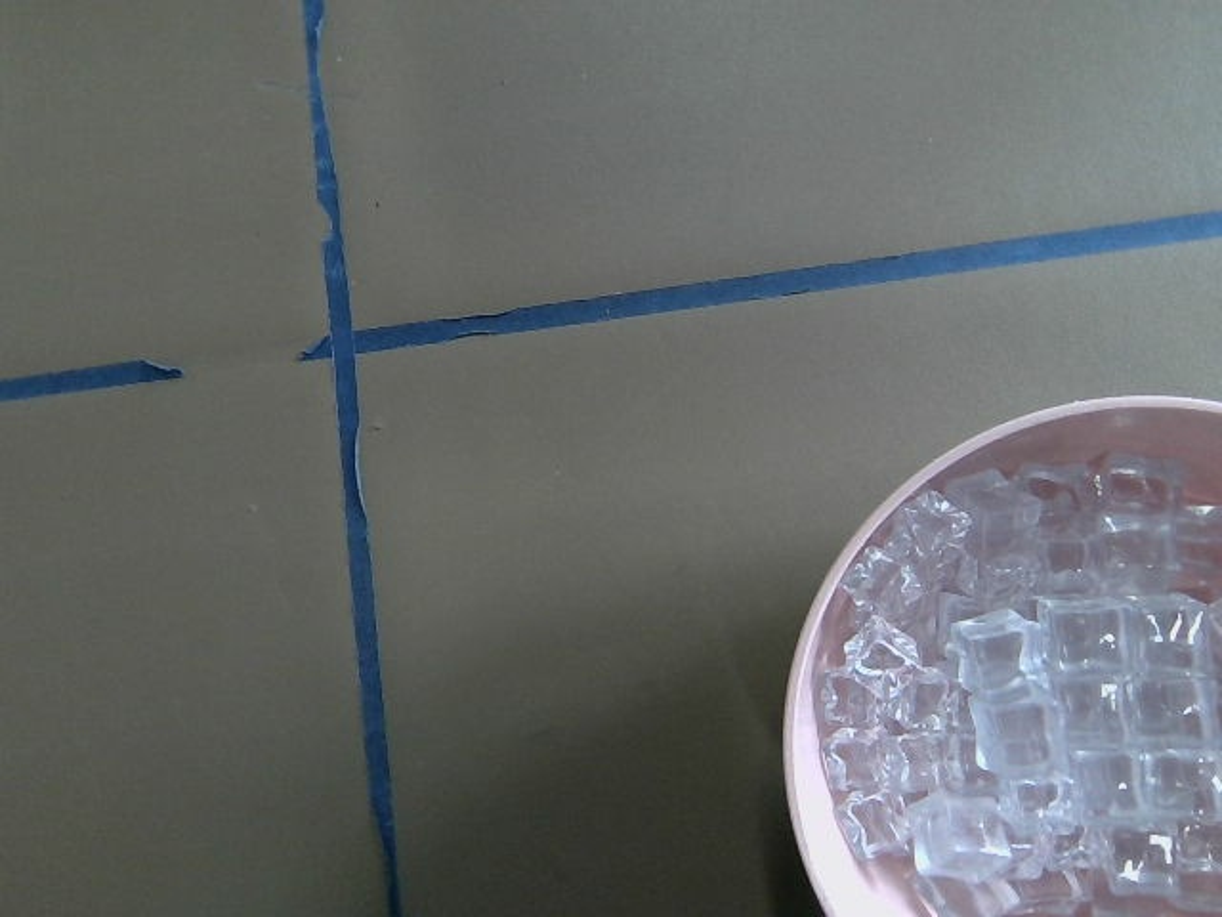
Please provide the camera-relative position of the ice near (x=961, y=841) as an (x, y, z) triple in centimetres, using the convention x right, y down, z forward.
(11.6, 12.8, 29.3)
